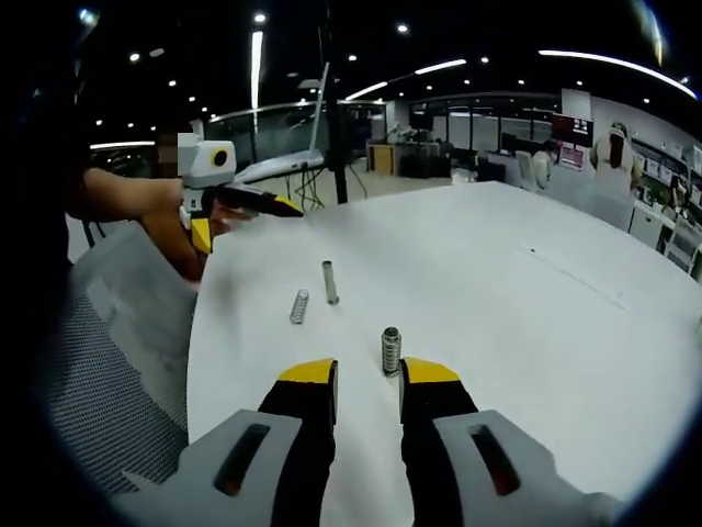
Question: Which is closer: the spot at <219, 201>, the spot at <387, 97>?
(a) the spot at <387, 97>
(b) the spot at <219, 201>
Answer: b

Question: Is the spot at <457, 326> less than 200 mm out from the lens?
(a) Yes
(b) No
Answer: b

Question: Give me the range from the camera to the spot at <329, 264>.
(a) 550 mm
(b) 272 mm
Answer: b

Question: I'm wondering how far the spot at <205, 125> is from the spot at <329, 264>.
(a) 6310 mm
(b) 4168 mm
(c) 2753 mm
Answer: a

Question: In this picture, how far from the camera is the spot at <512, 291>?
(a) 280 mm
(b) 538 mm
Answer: a

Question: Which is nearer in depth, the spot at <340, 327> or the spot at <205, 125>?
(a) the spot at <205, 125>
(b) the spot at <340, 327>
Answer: b

